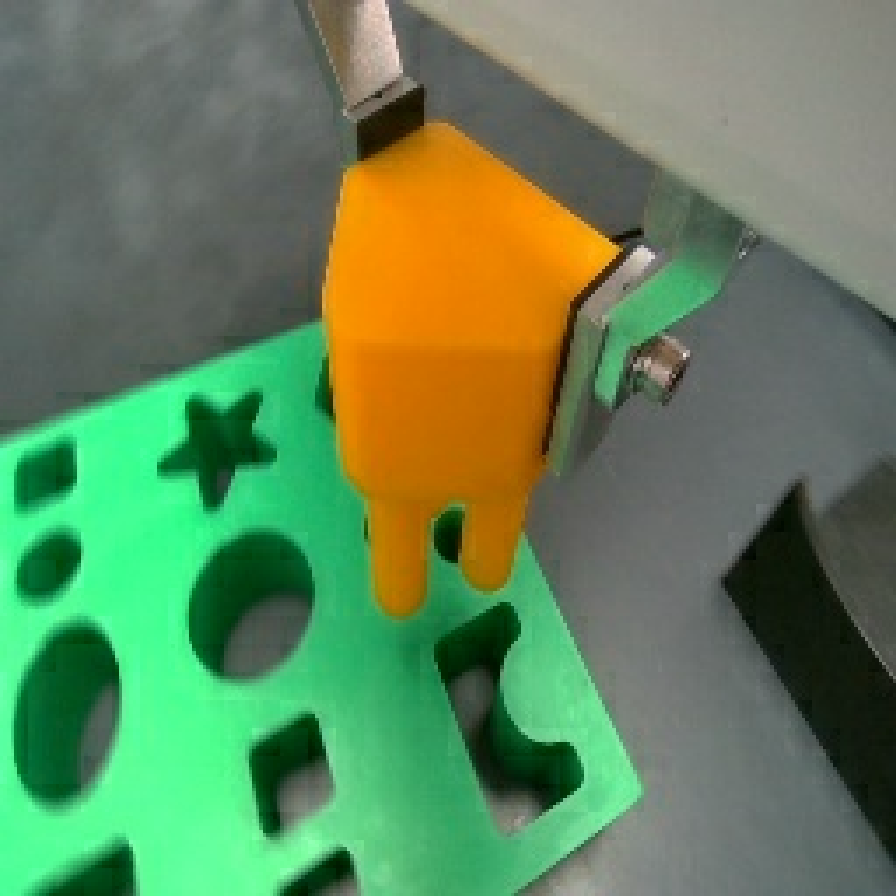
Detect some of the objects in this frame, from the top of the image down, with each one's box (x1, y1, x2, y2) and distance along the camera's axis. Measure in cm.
green shape sorting board: [0, 326, 640, 896]; 21.6 cm
black plastic part: [724, 486, 896, 858]; 24.7 cm

